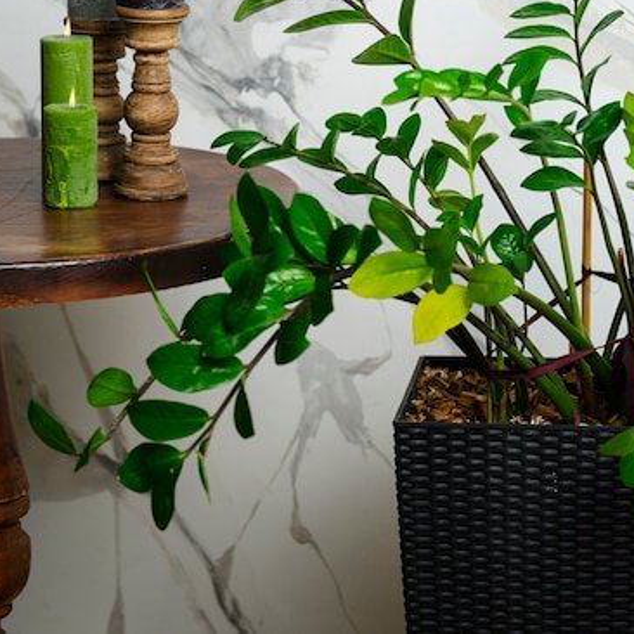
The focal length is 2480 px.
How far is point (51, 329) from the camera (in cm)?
302.5
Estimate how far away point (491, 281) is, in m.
2.04
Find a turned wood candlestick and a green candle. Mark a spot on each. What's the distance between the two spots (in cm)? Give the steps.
Turned wood candlestick: pixel (151, 106), depth ≈ 246.4 cm
Green candle: pixel (70, 156), depth ≈ 240.5 cm
Offset across the image ≈ 9.0 cm
Depth offset = 246.4 - 240.5 = 5.9 cm
Total distance = sqrt(offset across the image^2 + depth offset^2) = sqrt(9.0^2 + 5.9^2) = 10.8 cm
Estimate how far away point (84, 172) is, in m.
2.42
